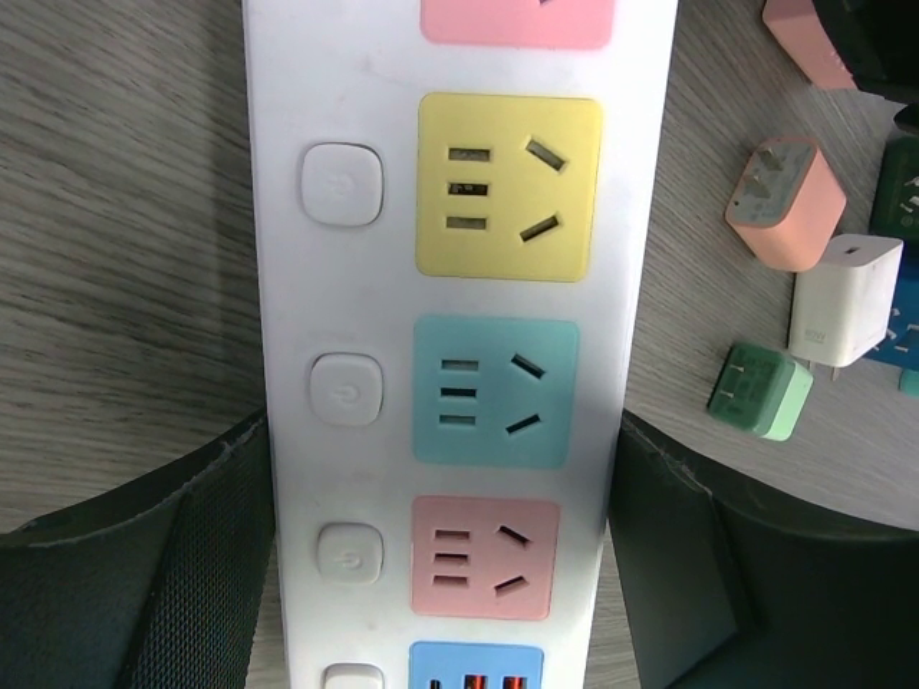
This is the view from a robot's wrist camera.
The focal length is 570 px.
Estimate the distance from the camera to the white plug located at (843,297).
about 27.8 cm

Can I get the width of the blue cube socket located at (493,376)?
about 3.3 cm

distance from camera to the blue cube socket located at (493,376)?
about 11.8 cm

